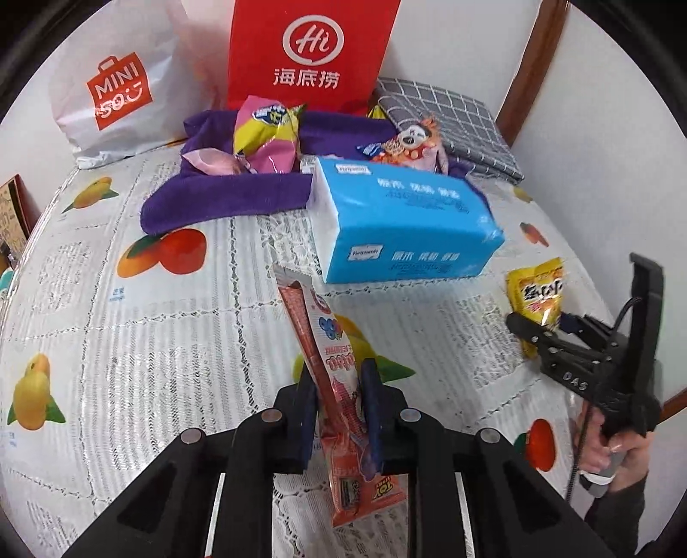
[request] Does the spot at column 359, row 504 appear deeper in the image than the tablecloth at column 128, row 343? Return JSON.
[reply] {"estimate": false}
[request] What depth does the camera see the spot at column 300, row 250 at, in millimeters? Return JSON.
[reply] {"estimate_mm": 206}
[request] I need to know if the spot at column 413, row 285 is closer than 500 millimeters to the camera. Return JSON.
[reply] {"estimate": true}
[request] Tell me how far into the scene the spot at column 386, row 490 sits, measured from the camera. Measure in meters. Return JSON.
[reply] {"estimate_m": 0.088}
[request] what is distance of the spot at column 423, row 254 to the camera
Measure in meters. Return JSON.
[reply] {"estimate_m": 0.188}
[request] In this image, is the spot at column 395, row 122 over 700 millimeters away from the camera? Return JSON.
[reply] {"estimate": false}
